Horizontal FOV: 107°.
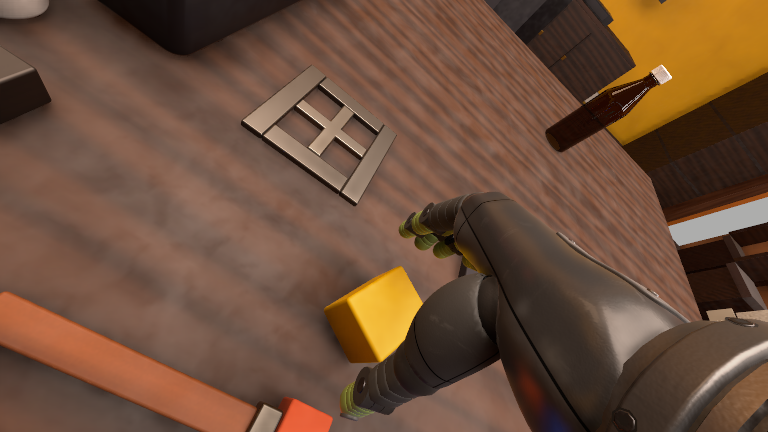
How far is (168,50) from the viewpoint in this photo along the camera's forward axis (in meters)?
0.26

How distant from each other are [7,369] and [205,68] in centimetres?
25.6

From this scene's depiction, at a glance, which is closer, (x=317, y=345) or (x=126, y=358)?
(x=126, y=358)

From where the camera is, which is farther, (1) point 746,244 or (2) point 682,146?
(1) point 746,244

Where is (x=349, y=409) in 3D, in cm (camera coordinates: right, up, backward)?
(-1.7, -9.5, -14.1)

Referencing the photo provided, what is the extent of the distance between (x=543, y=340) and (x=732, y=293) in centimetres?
398.9

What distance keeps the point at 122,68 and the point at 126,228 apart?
14.2 cm

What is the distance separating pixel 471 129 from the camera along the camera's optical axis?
19.93 inches

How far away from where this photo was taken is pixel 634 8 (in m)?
2.78

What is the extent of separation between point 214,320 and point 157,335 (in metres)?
0.03

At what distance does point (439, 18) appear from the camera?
0.64 meters

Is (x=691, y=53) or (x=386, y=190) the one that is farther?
(x=691, y=53)

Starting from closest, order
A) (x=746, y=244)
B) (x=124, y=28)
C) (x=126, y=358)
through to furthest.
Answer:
(x=126, y=358) < (x=124, y=28) < (x=746, y=244)

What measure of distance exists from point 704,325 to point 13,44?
385 mm

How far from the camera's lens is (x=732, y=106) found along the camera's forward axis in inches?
108.80

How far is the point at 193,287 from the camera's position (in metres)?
0.20

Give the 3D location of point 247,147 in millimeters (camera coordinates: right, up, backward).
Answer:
(-126, 63, -265)

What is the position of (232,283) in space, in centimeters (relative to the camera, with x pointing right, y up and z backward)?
(-11.3, -5.0, -21.4)

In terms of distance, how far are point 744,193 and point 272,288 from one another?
4452 mm

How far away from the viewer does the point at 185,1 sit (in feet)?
0.74

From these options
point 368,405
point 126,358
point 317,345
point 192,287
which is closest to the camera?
point 368,405

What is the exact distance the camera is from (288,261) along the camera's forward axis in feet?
0.79

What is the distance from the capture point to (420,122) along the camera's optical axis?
1.414ft
